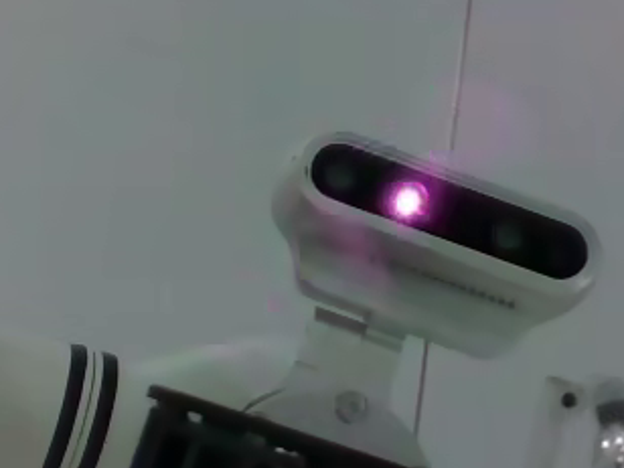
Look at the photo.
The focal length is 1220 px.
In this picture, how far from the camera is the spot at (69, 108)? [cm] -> 70 cm.
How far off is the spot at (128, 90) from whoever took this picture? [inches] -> 27 in.
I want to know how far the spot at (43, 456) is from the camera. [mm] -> 422 mm.
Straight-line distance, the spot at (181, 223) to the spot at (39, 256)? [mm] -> 82 mm.
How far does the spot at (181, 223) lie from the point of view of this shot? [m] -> 0.69 m.
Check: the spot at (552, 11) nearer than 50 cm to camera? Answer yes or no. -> No.
